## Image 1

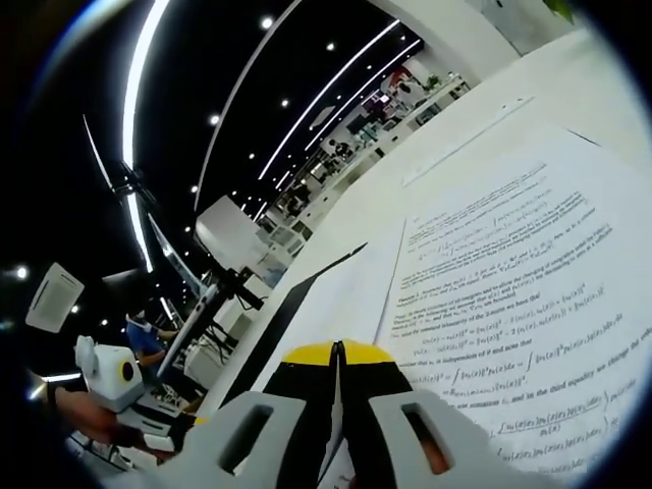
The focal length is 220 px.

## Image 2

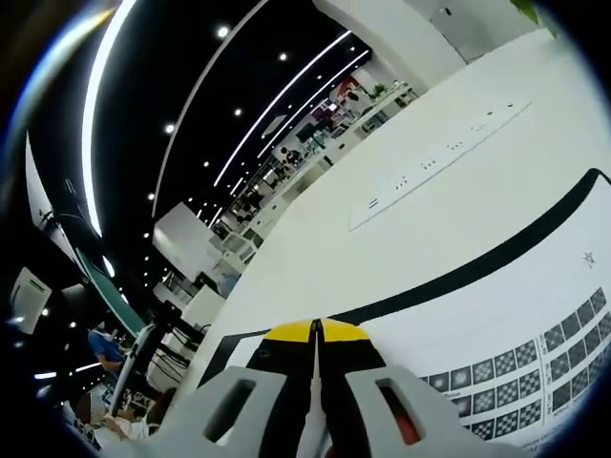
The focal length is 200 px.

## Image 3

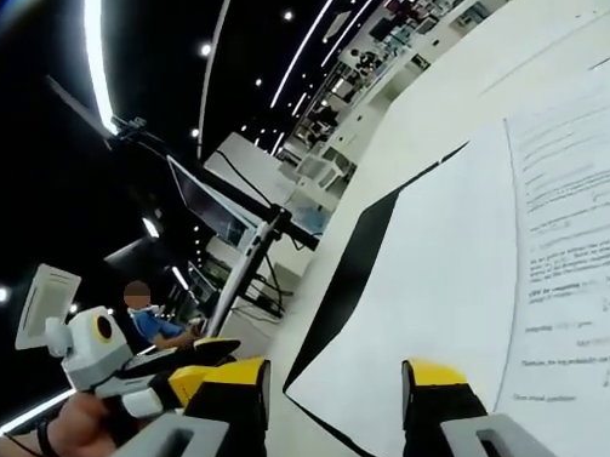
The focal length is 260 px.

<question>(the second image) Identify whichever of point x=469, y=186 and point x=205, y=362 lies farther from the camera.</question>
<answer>Point x=205, y=362</answer>
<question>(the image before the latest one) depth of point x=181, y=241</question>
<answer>Roughly 370 cm</answer>
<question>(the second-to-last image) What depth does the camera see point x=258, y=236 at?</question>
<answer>Roughly 302 cm</answer>
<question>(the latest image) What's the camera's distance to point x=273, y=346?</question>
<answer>Roughly 45 cm</answer>
